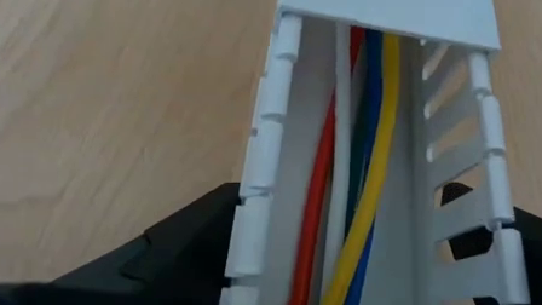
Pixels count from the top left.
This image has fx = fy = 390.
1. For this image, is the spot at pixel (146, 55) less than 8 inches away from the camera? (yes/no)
Yes.
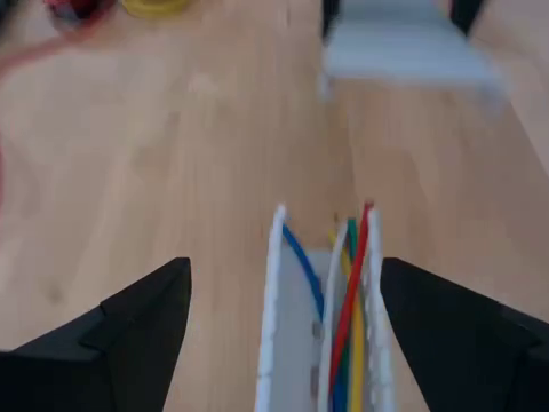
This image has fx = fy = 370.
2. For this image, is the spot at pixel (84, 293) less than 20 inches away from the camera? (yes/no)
Yes.
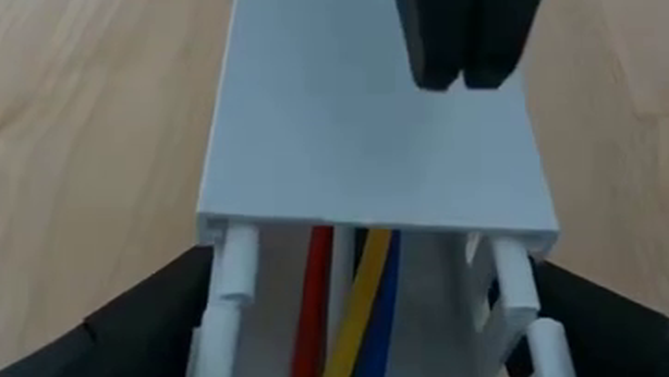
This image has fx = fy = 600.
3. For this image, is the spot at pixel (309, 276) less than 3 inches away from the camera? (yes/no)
No.
